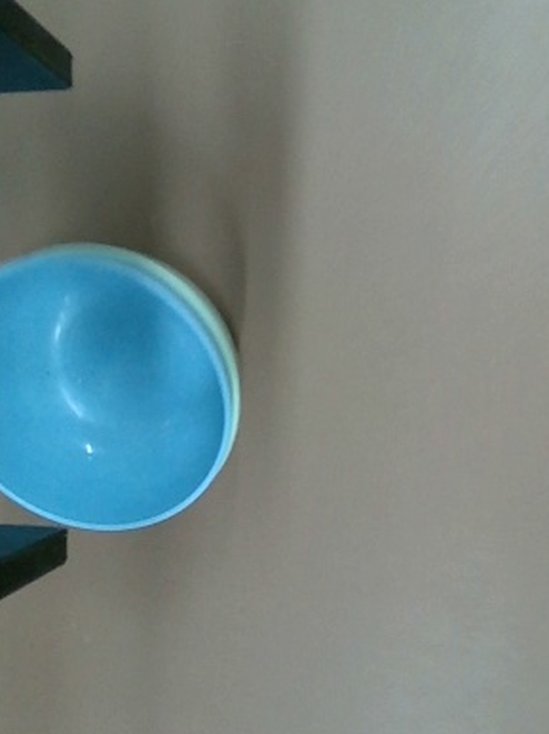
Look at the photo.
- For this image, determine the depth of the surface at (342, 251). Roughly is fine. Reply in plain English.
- Depth: 35 centimetres.
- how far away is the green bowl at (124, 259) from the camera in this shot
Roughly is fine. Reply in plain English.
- Approximately 34 centimetres.
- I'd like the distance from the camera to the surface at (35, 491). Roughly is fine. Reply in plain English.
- I'd estimate 36 centimetres.
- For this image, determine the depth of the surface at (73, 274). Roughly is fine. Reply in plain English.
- 36 centimetres, roughly.
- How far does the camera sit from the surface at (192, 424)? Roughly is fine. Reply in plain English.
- I'd say 37 centimetres.
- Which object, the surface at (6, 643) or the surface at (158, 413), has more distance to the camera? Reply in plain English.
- The farther one is the surface at (6, 643).
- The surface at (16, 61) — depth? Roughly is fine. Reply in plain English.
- It's about 14 centimetres away.
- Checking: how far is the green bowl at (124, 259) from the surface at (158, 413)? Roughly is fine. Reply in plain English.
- Around 9 centimetres, point to point.
